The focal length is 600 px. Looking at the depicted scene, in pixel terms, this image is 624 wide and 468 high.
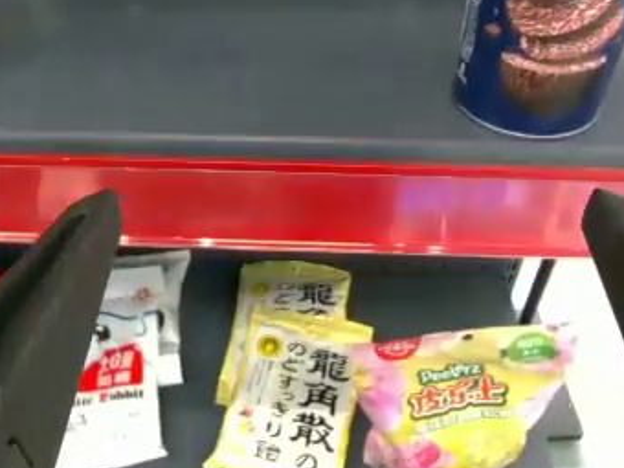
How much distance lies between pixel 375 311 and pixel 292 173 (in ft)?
1.594

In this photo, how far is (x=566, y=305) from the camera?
1.354 m

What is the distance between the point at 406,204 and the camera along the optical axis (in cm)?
25.6

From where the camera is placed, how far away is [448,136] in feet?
0.848

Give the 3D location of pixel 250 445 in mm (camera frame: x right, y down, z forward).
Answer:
(-58, 205, 586)

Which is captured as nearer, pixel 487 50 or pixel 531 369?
pixel 487 50

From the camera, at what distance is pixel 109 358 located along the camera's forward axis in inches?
24.45

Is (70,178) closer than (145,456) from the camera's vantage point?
Yes

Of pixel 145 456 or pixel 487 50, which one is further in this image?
pixel 145 456

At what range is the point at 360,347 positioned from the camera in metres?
0.466

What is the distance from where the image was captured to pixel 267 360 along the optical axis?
64.1 centimetres

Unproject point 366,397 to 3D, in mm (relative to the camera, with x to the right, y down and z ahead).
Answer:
(45, 134, 496)

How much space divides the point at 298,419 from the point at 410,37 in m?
0.407

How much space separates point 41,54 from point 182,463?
42.0cm

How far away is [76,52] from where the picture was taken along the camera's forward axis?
0.320 m

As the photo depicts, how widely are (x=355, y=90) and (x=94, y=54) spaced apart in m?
0.141

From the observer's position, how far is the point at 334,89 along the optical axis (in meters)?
0.287
